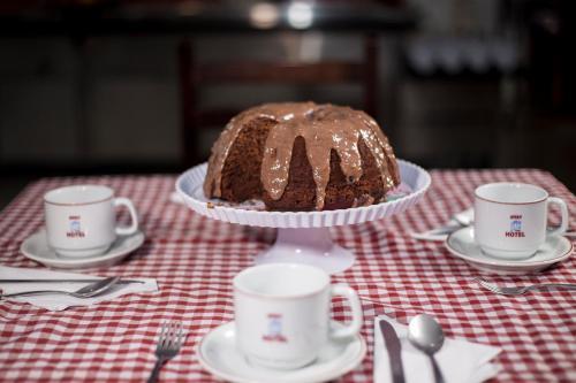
Q1. Report the depth value at the chocolate bundt cake near (301,158). Reply in plain English.
A1. The z-distance from the camera to the chocolate bundt cake near (301,158) is 1.48 m.

Q2. Find the depth of the surface at (126,301). Reply in plain English.
A2. The estimated depth of the surface at (126,301) from the camera is 1.39 m.

Q3. Tell me the distance from the viewpoint to the white saucer near (502,266). Reply in plain English.
A3. From the lens, the white saucer near (502,266) is about 1.45 m away.

Q4. Checking: how far is the fork near (167,346) from my camera right now? Reply in plain English.
A4. From the lens, the fork near (167,346) is about 1.27 m away.

